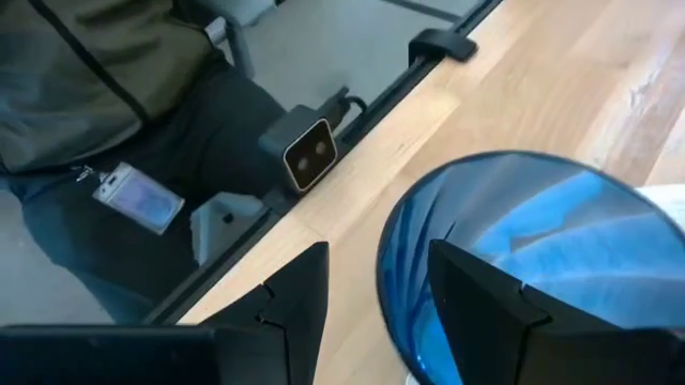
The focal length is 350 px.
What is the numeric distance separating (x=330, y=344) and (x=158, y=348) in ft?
0.593

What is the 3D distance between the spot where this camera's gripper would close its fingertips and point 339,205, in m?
0.144

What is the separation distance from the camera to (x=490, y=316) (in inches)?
2.72

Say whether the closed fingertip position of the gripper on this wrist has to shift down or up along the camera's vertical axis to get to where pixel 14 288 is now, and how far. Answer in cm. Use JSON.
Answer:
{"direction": "down", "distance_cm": 23.6}

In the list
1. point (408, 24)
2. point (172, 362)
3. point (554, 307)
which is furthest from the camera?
point (408, 24)

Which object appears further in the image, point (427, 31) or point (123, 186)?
point (123, 186)

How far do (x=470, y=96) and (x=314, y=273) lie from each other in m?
0.266

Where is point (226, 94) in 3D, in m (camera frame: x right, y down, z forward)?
(-0.212, -0.181, 0.626)

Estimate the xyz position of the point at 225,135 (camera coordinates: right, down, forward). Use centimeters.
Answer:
(-20.0, -10.0, 58.4)

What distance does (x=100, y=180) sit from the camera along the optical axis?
501mm

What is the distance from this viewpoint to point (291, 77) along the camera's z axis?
1.569m

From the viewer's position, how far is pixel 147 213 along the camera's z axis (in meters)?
0.494

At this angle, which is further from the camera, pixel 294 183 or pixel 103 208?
pixel 103 208

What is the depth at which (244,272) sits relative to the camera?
23.3 cm

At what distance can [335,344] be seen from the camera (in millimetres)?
200

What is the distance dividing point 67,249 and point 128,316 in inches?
4.81

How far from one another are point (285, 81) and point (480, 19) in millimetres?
1306

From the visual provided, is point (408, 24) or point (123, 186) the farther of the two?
point (408, 24)

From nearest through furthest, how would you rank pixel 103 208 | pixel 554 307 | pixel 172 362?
1. pixel 172 362
2. pixel 554 307
3. pixel 103 208

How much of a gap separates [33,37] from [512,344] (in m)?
0.618

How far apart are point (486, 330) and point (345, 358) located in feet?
0.470

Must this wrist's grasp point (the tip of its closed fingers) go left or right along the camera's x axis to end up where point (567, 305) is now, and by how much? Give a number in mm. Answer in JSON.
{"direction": "right", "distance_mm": 31}

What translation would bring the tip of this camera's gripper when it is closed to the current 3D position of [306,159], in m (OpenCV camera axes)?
(-0.036, -0.043, 0.131)

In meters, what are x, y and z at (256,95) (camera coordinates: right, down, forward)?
(-0.166, -0.188, 0.658)

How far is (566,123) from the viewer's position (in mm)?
268

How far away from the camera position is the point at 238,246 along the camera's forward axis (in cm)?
24.5

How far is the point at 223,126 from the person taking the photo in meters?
0.590
